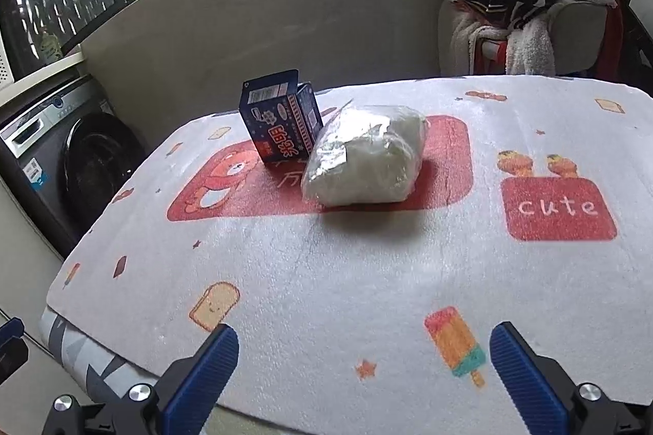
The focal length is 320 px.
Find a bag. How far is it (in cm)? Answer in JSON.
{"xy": [365, 156], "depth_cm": 23.5}
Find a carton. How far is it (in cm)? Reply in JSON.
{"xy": [281, 121], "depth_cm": 33.1}
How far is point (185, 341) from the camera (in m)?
0.213
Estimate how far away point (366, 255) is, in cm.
23.3
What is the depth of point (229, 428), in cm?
16.0
